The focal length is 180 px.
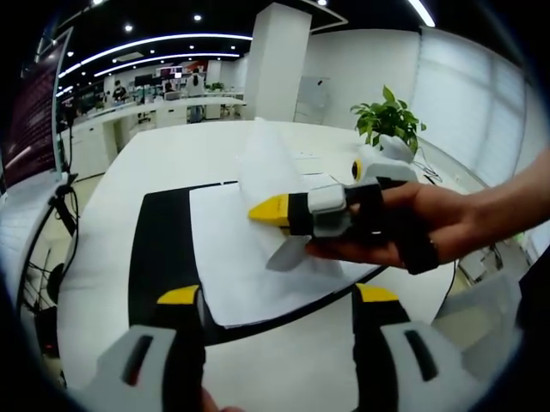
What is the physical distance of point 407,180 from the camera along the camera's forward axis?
0.148 meters

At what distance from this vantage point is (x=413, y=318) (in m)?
0.178

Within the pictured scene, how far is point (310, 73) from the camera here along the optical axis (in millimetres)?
2887

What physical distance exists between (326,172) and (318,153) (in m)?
0.170

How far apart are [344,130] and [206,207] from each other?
1.329m

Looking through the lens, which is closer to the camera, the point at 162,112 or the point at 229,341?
the point at 229,341

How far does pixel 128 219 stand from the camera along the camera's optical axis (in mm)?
261

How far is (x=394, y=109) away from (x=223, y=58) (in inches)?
295.62

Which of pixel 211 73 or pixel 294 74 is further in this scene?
pixel 211 73

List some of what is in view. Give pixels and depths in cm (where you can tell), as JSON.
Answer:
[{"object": "page", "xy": [267, 162]}, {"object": "folder", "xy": [159, 250], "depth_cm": 22.9}, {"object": "potted plant", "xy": [387, 119], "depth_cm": 69.1}]

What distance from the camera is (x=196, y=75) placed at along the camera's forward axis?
309.2 cm

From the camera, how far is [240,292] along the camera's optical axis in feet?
0.659

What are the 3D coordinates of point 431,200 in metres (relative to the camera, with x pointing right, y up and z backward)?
(0.134, 0.005, -0.115)

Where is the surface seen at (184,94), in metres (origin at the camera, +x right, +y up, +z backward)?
(-2.209, 2.646, -3.294)

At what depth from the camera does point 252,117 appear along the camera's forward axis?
2.699m

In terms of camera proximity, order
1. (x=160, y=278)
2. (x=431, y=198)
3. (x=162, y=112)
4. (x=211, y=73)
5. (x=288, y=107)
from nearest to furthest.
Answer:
(x=431, y=198)
(x=160, y=278)
(x=162, y=112)
(x=288, y=107)
(x=211, y=73)

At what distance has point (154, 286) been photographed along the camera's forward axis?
18.2 centimetres
